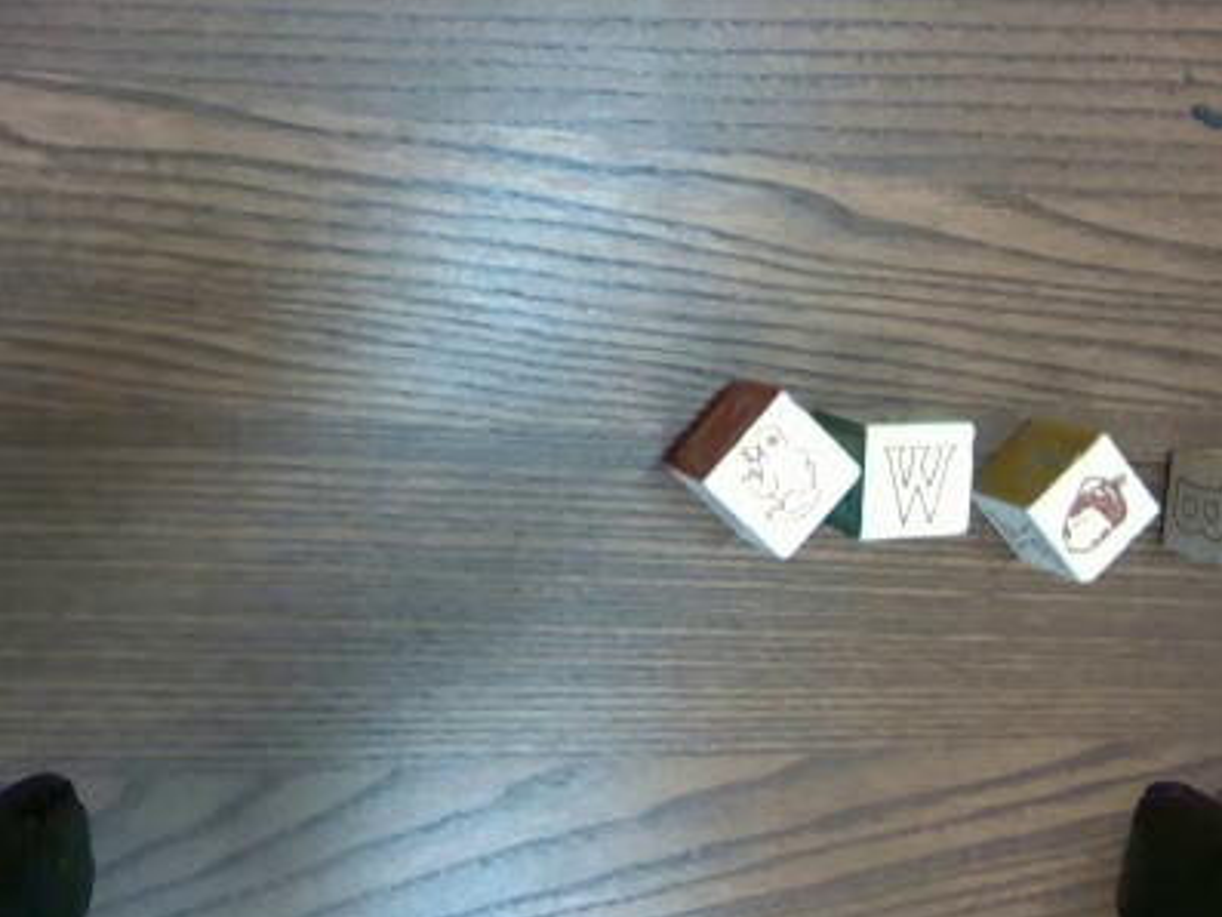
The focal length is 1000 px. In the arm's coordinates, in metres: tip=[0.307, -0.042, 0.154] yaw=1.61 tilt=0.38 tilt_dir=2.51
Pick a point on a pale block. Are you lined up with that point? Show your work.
Pale block: pixel (906, 503)
Where the gripper would land: (432, 512)
Gap right in the image ≈ 0.115 m
Gap up in the image ≈ 0.003 m
Image right, in the arm's axes = (cos(yaw), sin(yaw)) = (cos(1.61), sin(1.61)) = (-0.039, 0.999)
Image up, in the arm's axes = (-sin(yaw), cos(yaw)) = (-0.999, -0.039)
Move = gap right · image right + gap up · image up = 0.115 · (-0.039, 0.999) + 0.003 · (-0.999, -0.039) = (-0.007, 0.115) m
Target = tip + move = (0.307, -0.042) + (-0.007, 0.115) = (0.300, 0.073) m
Distance to move = √((-0.007)² + 0.115²) = 0.115 m
Lined up (within 0.02 m)? 0.115 ≥ 0.02, so no
